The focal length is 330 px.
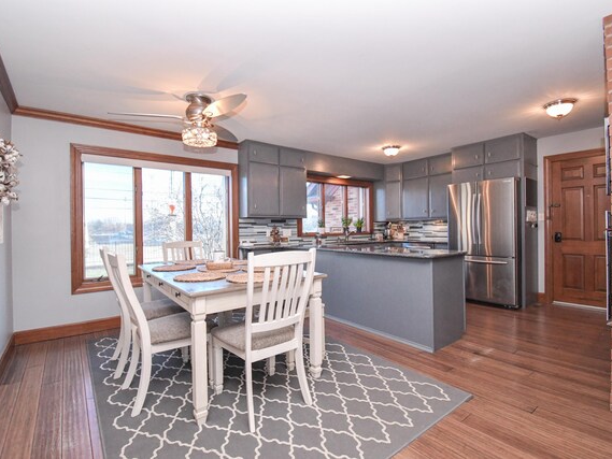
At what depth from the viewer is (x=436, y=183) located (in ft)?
17.9

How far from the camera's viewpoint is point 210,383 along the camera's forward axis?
7.53ft

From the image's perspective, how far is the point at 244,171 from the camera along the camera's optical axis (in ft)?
14.8

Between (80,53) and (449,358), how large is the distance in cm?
358

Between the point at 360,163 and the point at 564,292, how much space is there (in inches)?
139

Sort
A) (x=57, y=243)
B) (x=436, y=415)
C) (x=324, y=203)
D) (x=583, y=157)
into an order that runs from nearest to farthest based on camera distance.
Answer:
(x=436, y=415), (x=57, y=243), (x=583, y=157), (x=324, y=203)

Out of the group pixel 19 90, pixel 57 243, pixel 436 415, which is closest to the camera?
pixel 436 415

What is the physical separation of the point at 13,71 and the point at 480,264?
533 centimetres

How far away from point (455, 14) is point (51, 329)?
4353mm

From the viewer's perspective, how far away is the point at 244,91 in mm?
2858

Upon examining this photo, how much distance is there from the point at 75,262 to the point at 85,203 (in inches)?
25.7

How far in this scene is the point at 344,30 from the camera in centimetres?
198

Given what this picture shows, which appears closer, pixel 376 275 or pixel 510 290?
pixel 376 275

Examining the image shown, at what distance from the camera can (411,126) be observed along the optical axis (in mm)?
3905

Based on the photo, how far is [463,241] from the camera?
4.69m

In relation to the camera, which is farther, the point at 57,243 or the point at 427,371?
the point at 57,243

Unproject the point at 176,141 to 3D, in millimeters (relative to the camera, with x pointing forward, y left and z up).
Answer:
(4110, 1630, 1114)

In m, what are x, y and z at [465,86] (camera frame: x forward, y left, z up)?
(2.80, -1.37, 1.23)

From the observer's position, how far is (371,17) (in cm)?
186

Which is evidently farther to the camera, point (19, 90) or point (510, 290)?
point (510, 290)

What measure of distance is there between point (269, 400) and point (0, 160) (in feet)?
7.70

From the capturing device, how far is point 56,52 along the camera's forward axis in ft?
7.22

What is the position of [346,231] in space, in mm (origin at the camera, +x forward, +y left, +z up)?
(5267, -660, -35)
